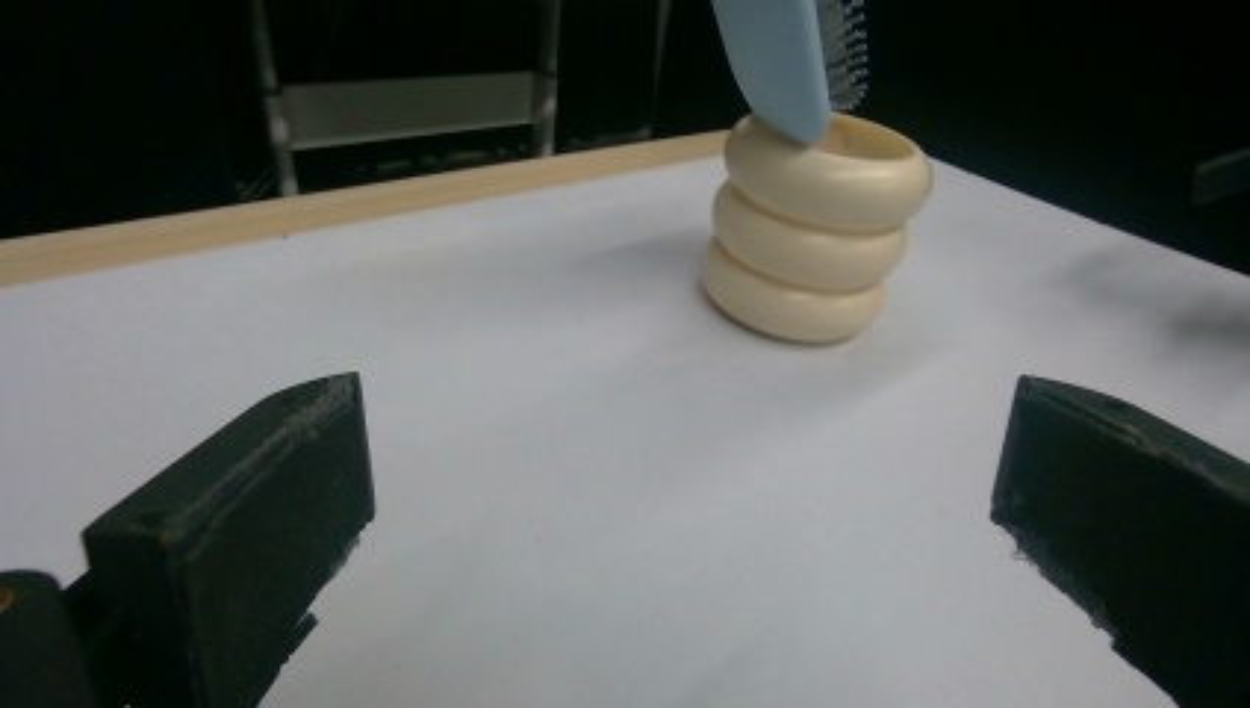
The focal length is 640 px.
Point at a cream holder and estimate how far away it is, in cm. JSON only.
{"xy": [815, 207], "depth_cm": 29.2}
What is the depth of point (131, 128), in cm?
118.2
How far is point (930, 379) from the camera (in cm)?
33.3
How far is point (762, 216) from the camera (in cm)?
31.1
